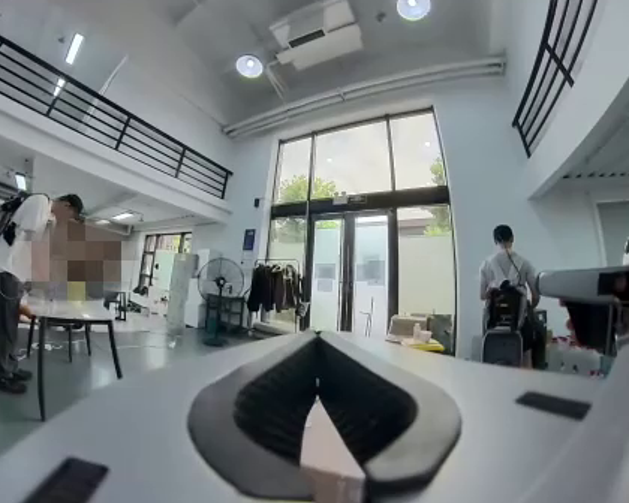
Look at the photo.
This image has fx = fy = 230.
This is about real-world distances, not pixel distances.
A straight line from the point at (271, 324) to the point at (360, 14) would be 20 feet long.
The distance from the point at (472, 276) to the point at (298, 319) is 9 feet.
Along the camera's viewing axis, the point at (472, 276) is 10 feet out.
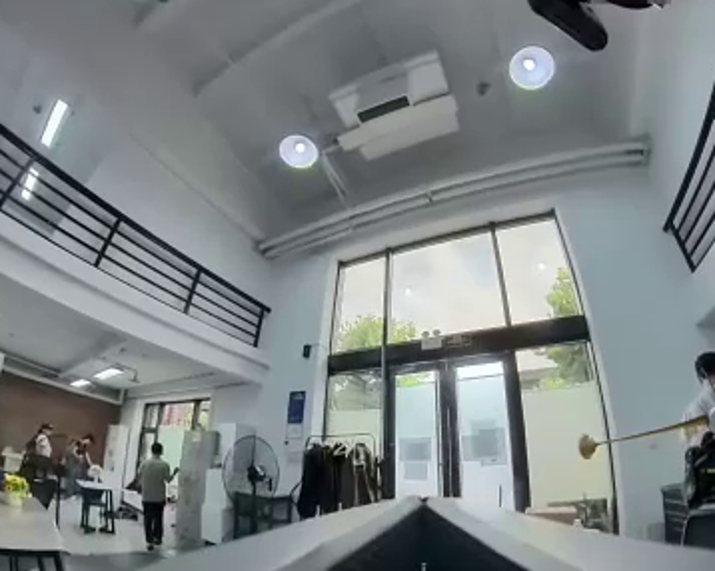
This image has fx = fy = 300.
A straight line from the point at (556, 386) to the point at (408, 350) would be 6 feet long.
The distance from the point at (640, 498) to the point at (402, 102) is 16 feet.
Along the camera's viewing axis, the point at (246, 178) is 18 feet out.
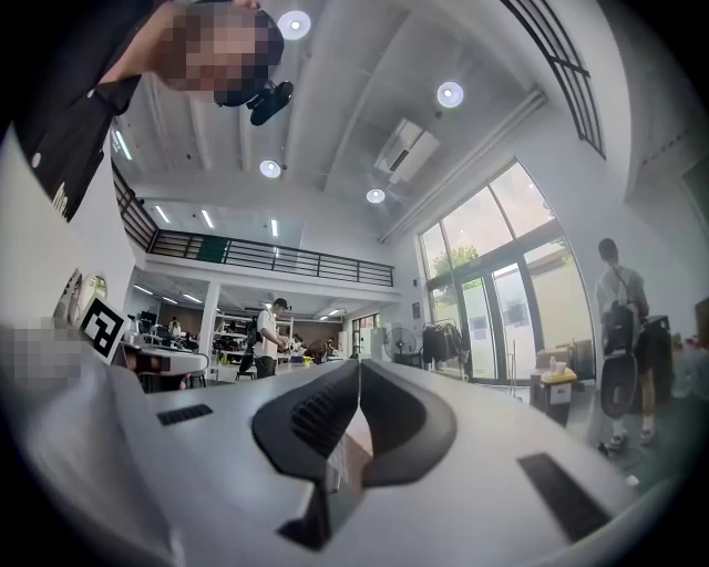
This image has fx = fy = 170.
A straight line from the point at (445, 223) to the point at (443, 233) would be 1 foot long.
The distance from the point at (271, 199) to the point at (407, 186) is 15 feet.
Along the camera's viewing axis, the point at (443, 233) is 14 feet out.
